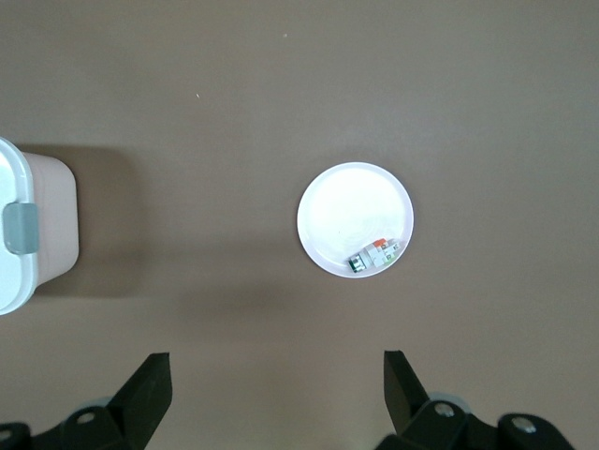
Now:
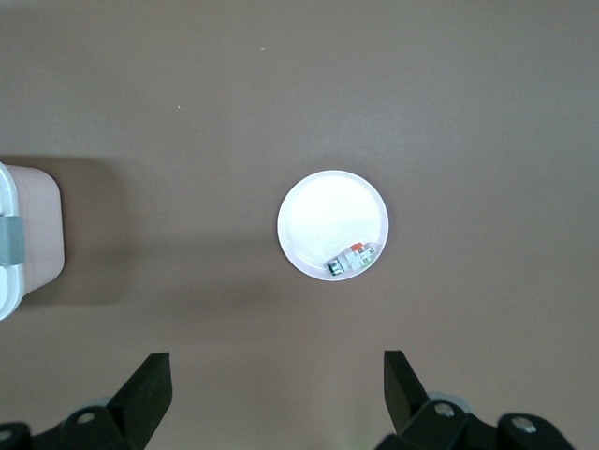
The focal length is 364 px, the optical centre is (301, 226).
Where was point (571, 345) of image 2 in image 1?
out of view
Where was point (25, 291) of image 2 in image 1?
[39, 281]
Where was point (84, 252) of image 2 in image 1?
[99, 244]
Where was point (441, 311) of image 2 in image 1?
[466, 312]
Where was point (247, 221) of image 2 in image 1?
[266, 214]
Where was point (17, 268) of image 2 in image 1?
[31, 257]
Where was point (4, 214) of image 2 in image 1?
[19, 201]
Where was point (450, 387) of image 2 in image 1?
[475, 393]
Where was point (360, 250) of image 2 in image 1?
[384, 246]
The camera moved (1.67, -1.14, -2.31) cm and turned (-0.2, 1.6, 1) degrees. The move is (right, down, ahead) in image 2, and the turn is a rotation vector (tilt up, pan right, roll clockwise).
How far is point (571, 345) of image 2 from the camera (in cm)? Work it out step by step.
Same point in image 1: out of view, so can't triangulate
Depth: about 63.9 cm
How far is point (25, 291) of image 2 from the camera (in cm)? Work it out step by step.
Same point in image 1: (39, 281)
Lens distortion: small
Without the rotation = (39, 281) rotated by (0.2, -1.6, -1) degrees = (24, 286)
Shift in y = 286 - 291 = -5 px, too small to triangulate
Depth: about 52.0 cm
